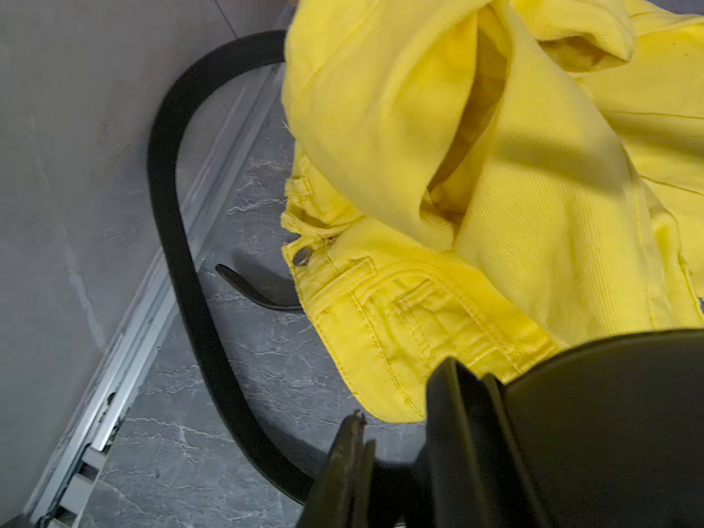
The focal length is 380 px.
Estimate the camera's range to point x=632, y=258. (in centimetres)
Approximately 15.0 cm.
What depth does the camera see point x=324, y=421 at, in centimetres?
29.4 cm from the camera.
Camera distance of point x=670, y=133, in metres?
Close to 0.275 m.
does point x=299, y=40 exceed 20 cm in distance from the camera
No.
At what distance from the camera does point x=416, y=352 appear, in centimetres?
About 25.9 cm.
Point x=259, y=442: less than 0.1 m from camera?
No.
